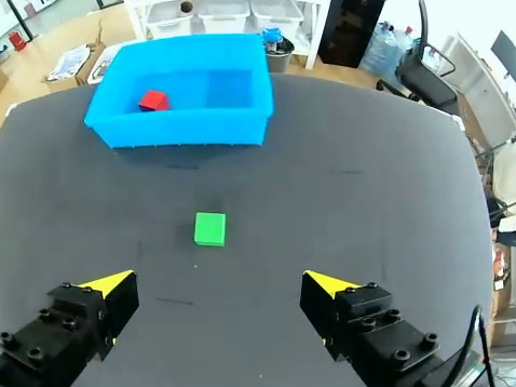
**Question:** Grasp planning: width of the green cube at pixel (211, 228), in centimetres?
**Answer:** Best guess: 3.1 cm.

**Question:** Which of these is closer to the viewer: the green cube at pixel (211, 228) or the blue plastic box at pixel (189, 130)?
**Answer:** The green cube is nearer the lens.

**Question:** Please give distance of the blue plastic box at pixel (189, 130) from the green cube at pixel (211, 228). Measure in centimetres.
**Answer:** Estimated: 11.7 cm.

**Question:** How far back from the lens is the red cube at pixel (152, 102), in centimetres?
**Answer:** Estimated at 27.9 cm.

